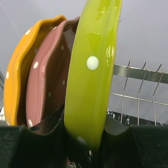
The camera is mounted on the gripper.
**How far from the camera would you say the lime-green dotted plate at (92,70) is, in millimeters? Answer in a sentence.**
In this image, the depth of the lime-green dotted plate at (92,70) is roughly 76 mm.

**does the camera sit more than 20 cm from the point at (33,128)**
No.

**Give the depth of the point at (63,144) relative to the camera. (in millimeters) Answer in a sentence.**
Relative to the camera, the point at (63,144) sits at a depth of 90 mm.

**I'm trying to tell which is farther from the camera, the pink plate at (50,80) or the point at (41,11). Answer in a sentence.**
Between the pink plate at (50,80) and the point at (41,11), the greater distance from the camera belongs to the point at (41,11).

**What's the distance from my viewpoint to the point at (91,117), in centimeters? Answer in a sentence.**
Relative to the camera, the point at (91,117) sits at a depth of 7.9 cm.

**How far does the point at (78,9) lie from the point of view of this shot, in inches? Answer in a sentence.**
The distance from the camera to the point at (78,9) is 13.7 in.

